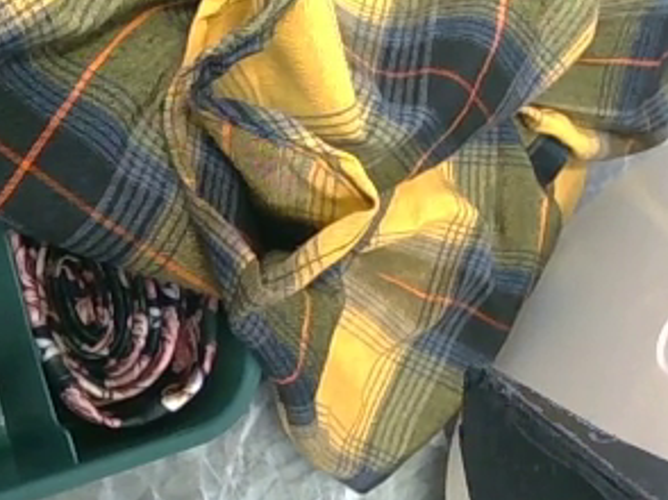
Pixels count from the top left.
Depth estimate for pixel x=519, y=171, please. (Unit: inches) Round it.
I'd say 15 inches.
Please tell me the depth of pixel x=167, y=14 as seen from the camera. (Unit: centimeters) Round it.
Roughly 26 centimeters from the viewpoint.
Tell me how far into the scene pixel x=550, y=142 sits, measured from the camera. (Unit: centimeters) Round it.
Depth: 41 centimeters.
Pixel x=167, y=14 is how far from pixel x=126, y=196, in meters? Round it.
Close to 0.06 meters.
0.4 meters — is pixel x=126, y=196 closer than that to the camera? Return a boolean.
True
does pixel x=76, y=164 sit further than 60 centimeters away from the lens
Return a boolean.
False
